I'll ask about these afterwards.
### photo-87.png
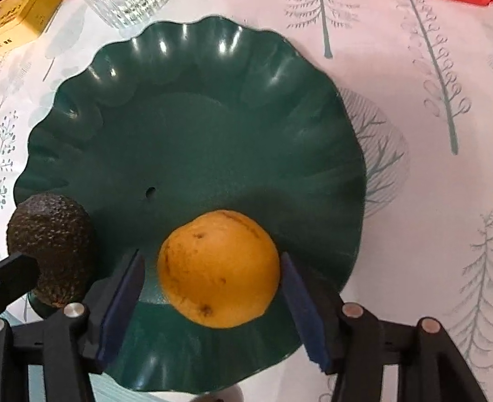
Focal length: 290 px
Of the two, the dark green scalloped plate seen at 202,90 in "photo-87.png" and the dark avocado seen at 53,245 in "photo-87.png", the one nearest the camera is the dark avocado.
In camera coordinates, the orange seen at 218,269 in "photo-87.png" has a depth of 4.2 inches.
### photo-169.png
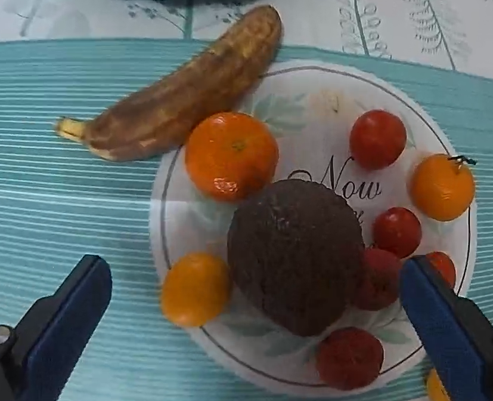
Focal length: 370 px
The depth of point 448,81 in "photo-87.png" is 6.0 inches.
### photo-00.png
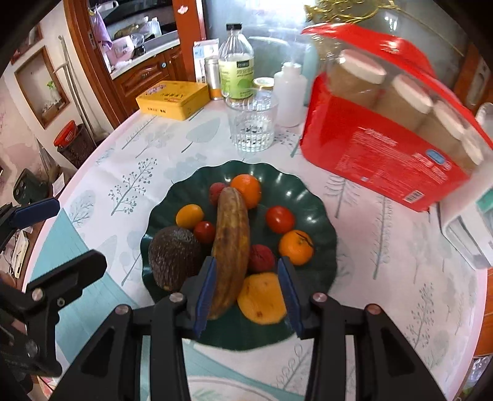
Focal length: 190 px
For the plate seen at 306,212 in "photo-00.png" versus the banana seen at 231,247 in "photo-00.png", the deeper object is the plate.
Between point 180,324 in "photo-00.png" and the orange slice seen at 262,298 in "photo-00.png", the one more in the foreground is point 180,324 in "photo-00.png".
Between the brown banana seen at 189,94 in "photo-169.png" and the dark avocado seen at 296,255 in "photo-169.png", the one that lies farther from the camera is the brown banana.
